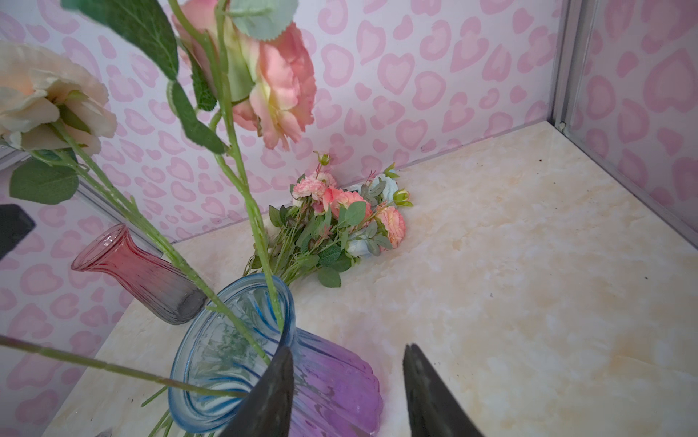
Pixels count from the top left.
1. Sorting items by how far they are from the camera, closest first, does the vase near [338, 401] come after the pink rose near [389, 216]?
no
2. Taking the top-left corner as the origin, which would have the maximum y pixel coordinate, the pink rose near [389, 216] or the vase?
the vase
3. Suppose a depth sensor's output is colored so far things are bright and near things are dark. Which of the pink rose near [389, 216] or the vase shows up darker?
the vase
